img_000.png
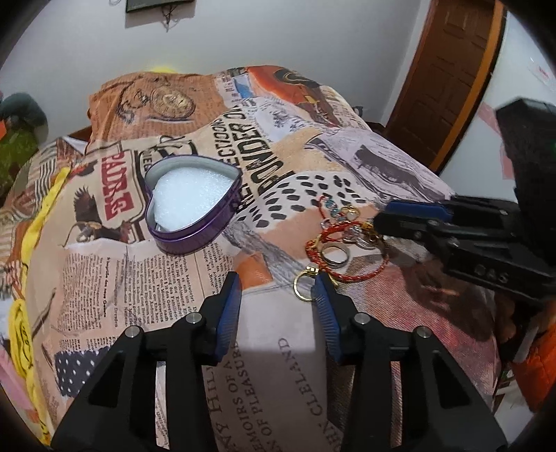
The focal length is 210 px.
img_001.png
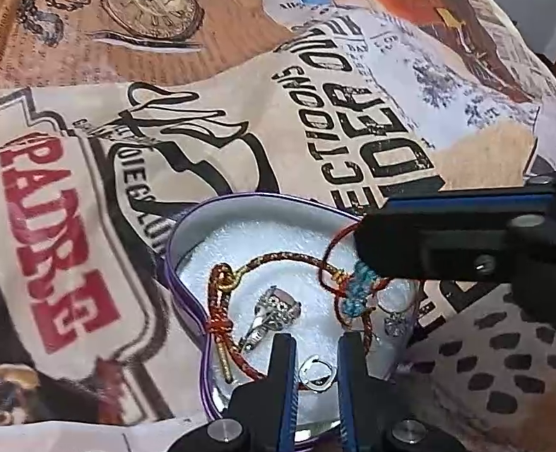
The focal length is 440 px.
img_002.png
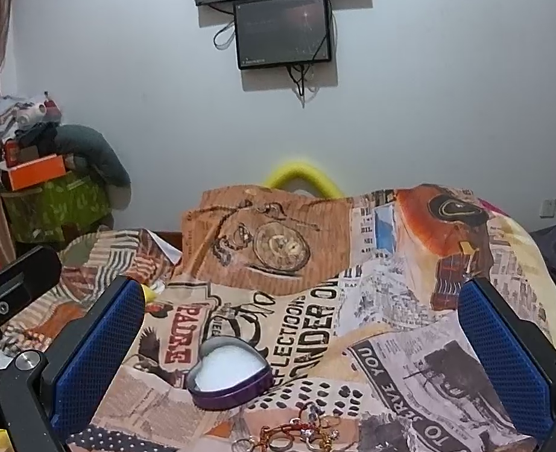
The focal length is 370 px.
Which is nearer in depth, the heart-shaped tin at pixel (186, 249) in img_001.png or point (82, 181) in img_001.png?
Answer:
The heart-shaped tin at pixel (186, 249) in img_001.png.
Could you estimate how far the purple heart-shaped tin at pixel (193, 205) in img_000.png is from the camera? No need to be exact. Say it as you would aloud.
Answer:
One hundred eighty-two millimetres.
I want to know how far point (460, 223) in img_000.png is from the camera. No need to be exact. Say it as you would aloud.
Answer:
One hundred twenty-six millimetres.
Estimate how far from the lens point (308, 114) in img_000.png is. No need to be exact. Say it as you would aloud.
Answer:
Four hundred fifty-seven millimetres.
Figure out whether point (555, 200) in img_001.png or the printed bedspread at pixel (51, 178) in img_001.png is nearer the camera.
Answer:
Point (555, 200) in img_001.png.
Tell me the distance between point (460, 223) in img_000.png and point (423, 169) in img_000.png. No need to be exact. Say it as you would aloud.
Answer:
Two hundred fifty-three millimetres.
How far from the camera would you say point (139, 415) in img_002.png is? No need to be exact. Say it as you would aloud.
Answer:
Three hundred eighty millimetres.
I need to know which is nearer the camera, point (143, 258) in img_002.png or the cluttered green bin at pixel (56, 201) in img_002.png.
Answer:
Point (143, 258) in img_002.png.
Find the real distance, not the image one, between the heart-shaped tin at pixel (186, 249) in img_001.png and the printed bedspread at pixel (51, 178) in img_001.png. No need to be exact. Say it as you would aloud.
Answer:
Ninety-three millimetres.
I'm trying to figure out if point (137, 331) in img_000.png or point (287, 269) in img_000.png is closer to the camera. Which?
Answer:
Point (137, 331) in img_000.png.
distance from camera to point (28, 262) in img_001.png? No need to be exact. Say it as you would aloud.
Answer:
One hundred seventy-three millimetres.
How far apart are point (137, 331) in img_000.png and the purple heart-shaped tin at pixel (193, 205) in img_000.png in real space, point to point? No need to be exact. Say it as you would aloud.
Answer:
One hundred thirty-five millimetres.
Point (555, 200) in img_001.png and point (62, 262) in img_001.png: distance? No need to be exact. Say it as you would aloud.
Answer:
One hundred eighty-eight millimetres.
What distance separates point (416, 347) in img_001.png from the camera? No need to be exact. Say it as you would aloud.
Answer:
One hundred seventy-two millimetres.
